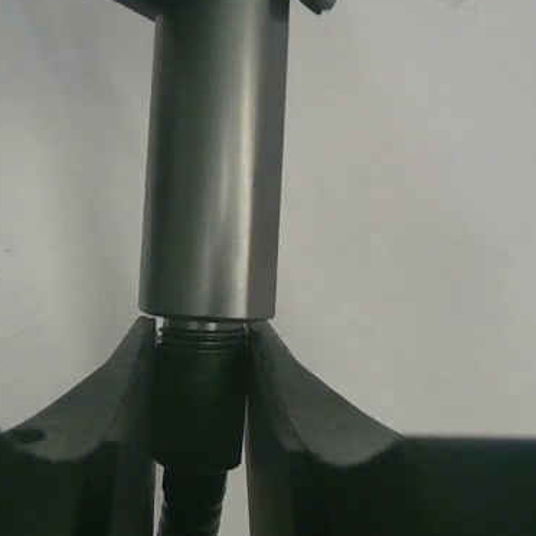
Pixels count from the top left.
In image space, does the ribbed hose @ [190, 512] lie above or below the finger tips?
below
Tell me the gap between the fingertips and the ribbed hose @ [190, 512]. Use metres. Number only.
0.05
